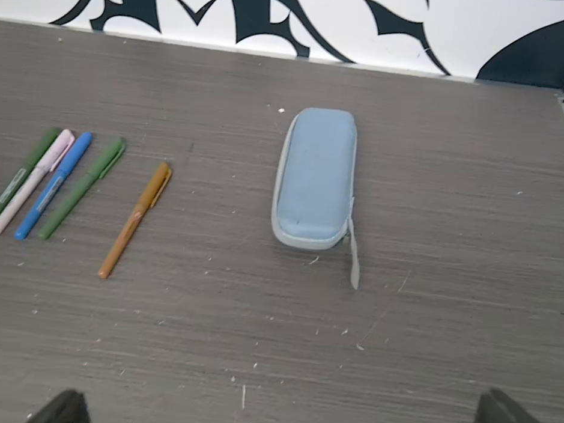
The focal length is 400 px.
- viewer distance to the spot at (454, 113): 547 millimeters
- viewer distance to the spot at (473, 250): 434 millimeters
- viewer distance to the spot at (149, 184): 450 millimeters
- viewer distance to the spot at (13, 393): 348 millimeters
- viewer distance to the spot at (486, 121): 542 millimeters
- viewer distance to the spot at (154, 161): 482 millimeters
